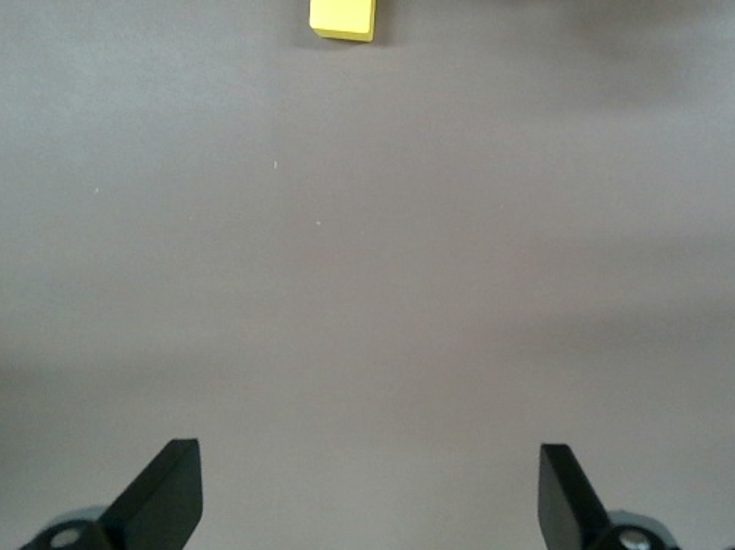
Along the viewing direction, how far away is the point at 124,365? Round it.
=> 61 centimetres
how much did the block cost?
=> Can't tell the price from a photo.
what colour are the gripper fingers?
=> black
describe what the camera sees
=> A mostly empty grey surface with a yellow block at the top edge and two black gripper fingers at the bottom corners.
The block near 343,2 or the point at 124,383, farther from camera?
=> the point at 124,383
